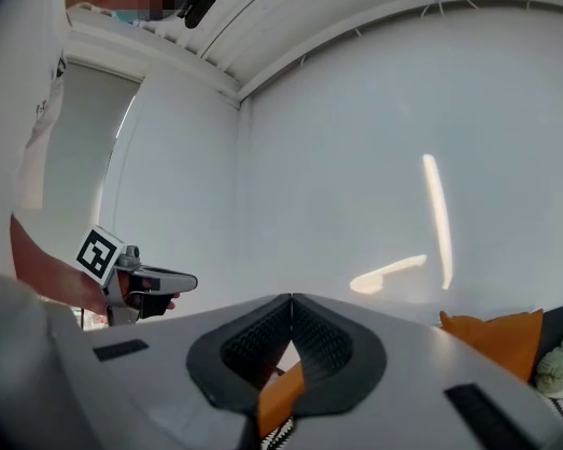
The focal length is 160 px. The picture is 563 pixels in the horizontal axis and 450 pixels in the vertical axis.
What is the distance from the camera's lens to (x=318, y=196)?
789 mm

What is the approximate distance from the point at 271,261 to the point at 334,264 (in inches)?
15.68

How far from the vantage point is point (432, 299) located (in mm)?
478

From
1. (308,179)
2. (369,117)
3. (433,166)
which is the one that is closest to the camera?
(433,166)

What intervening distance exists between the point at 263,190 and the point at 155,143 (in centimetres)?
89.6

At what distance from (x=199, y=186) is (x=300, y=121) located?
892 mm

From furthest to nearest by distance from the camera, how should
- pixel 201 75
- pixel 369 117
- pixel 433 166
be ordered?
1. pixel 201 75
2. pixel 369 117
3. pixel 433 166

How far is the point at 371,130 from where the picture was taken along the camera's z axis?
0.591 meters

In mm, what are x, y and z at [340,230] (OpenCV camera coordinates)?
(274, 30, 725)

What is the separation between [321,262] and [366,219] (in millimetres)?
308

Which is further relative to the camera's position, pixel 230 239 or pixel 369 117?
pixel 230 239

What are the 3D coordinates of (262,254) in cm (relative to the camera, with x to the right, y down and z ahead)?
(-12.6, 19.2, 105.1)

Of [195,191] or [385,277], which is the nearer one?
[385,277]

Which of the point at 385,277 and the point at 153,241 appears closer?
the point at 385,277

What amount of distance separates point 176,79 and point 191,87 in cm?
16.5

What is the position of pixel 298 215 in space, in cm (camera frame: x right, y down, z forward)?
(9.2, -4.8, 86.4)

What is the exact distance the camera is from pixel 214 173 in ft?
4.205

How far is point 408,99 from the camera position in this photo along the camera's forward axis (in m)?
0.458

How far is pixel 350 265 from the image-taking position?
706mm

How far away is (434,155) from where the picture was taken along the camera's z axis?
1.442 feet

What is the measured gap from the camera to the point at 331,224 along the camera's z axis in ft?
2.474

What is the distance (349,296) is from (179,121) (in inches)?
67.05

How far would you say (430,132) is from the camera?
0.433 metres
